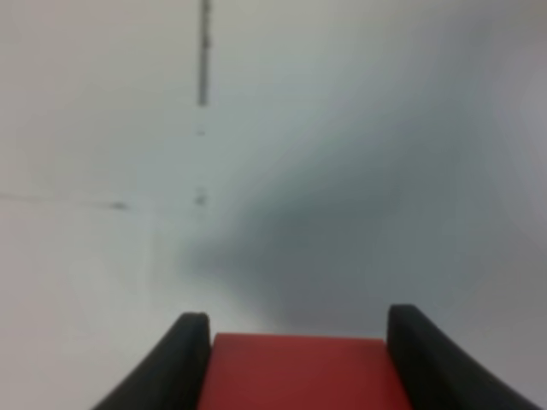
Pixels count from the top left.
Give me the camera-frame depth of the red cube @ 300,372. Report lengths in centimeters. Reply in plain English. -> 11.2 cm.
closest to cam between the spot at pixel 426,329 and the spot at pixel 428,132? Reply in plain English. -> The nearer one is the spot at pixel 426,329.
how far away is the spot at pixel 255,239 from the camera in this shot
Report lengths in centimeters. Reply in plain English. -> Approximately 18.3 cm.
